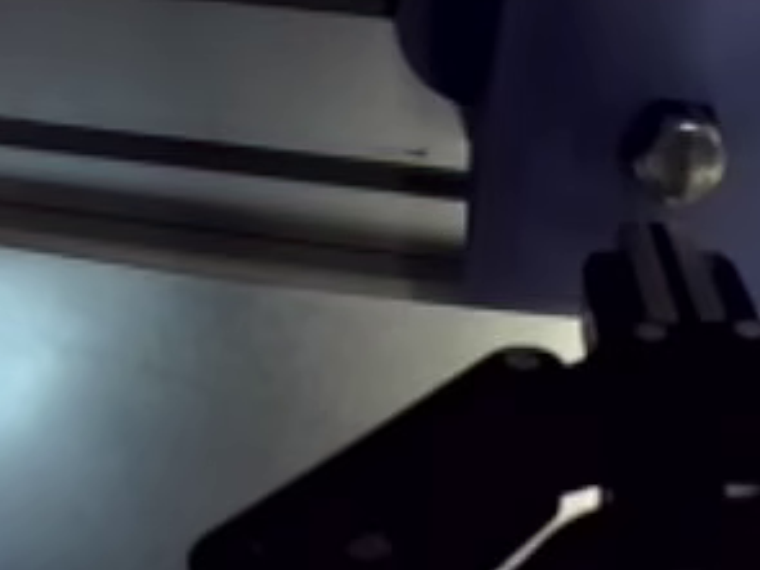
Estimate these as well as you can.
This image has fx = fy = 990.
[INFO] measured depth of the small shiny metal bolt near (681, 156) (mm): 186
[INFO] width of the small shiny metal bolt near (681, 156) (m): 0.019
